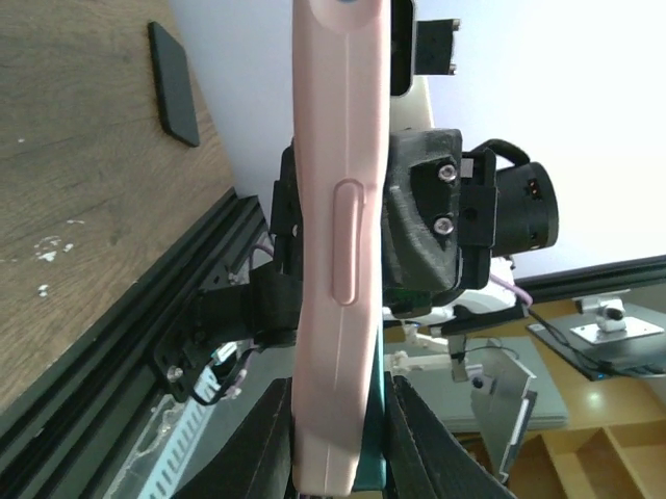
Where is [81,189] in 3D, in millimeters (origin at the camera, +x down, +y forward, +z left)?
(-54, 343, 217)

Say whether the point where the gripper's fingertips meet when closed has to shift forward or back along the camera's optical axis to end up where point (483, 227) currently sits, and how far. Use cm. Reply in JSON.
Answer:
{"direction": "forward", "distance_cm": 9.0}

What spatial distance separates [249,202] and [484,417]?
659 mm

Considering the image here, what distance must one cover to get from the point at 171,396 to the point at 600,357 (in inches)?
25.61

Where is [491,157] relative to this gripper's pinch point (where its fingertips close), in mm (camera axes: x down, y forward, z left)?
(-78, 89, -69)

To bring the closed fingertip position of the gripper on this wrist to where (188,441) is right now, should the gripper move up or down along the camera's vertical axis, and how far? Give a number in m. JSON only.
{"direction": "down", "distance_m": 0.157}

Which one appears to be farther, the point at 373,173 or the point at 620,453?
the point at 620,453

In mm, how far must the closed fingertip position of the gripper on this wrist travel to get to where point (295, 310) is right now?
318

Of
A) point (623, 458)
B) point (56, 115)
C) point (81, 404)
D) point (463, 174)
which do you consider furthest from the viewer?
point (623, 458)

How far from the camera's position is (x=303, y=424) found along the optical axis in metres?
0.078

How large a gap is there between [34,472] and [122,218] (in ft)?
0.705

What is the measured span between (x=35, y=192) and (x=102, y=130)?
0.358ft

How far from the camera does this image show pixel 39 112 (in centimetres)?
31.6

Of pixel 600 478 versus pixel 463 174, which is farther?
pixel 600 478

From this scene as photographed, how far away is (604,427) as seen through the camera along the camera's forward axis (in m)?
3.151

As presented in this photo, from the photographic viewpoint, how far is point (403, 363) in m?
1.347

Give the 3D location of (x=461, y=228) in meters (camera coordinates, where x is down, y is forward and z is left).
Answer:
(-0.011, 0.187, -0.057)

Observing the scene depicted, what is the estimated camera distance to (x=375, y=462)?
0.272 ft

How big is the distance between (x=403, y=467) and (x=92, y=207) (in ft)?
1.205

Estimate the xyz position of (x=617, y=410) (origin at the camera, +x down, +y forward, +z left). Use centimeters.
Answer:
(126.0, 323.1, -224.8)

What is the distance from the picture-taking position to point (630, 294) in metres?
0.767

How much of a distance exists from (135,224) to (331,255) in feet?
1.278

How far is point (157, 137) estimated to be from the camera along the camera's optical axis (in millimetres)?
469

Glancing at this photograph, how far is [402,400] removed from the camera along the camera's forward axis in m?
0.077

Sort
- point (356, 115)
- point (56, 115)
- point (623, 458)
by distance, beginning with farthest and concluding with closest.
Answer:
point (623, 458)
point (56, 115)
point (356, 115)

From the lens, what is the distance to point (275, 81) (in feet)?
2.111

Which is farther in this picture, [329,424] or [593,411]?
[593,411]
